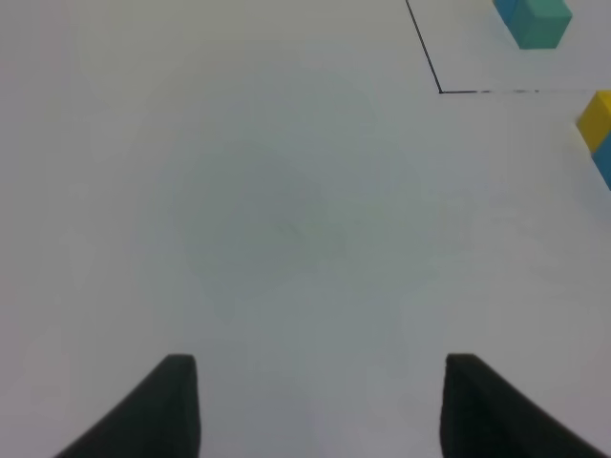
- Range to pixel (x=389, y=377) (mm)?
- approximately 365 mm
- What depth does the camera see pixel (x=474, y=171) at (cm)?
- approximately 48.3 cm
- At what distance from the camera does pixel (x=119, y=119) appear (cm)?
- approximately 49.4 cm
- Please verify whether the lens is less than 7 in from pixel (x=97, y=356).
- nope
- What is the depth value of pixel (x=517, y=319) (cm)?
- approximately 39.8 cm
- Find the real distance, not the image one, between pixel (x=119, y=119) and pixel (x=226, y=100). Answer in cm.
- approximately 9.3 cm
